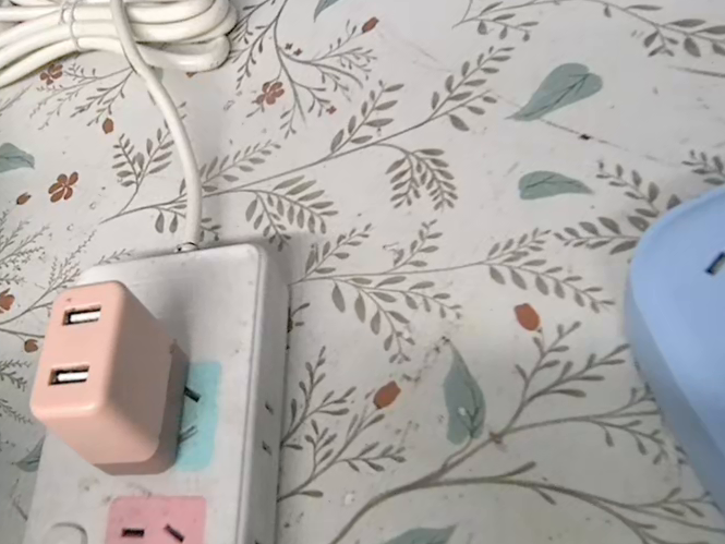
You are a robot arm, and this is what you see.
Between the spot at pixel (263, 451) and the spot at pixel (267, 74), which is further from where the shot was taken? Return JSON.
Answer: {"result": "spot at pixel (267, 74)"}
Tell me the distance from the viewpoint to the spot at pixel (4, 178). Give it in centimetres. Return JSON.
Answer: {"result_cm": 35.0}
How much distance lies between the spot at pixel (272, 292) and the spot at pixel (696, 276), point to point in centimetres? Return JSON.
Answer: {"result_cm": 12.2}
